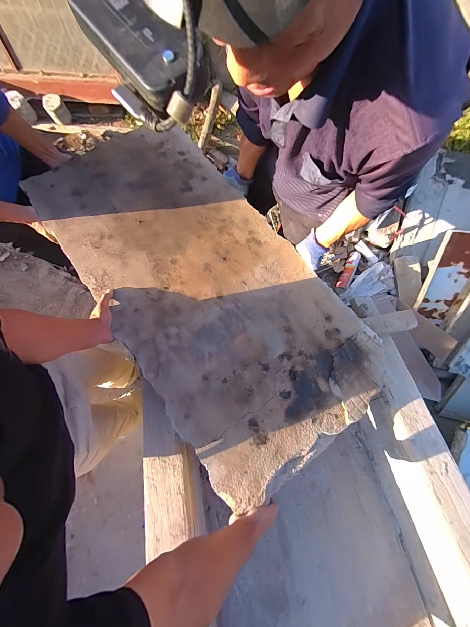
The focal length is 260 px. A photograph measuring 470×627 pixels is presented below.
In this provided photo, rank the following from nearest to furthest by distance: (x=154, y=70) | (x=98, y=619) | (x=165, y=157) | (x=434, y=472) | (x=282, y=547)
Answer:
(x=154, y=70)
(x=98, y=619)
(x=434, y=472)
(x=282, y=547)
(x=165, y=157)

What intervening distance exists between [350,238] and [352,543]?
1488 millimetres

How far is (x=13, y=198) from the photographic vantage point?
0.89 metres

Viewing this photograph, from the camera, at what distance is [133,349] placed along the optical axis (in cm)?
71.2

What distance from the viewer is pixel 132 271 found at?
78.4 cm

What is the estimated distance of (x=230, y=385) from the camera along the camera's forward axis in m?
0.69

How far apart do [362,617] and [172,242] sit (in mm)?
1237

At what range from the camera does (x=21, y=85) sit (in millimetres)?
1681

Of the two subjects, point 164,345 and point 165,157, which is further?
point 165,157

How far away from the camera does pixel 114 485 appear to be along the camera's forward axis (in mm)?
1441

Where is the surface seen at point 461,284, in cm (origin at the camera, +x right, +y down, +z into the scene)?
(117.7, -15.2, 133.1)

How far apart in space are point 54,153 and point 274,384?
41.92 inches

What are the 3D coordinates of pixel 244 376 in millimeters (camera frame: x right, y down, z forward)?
(25, 171, 702)

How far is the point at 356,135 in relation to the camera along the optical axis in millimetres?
368

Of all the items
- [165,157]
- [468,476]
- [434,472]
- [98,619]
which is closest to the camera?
[98,619]

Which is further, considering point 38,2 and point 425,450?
point 38,2

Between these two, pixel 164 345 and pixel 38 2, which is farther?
pixel 38 2

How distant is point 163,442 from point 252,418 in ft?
0.90

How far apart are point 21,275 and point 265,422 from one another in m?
1.83

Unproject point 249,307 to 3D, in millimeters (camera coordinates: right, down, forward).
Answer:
(43, -17, 772)

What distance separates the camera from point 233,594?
2.483ft

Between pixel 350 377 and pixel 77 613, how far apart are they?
68.0 centimetres

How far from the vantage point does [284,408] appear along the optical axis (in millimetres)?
684
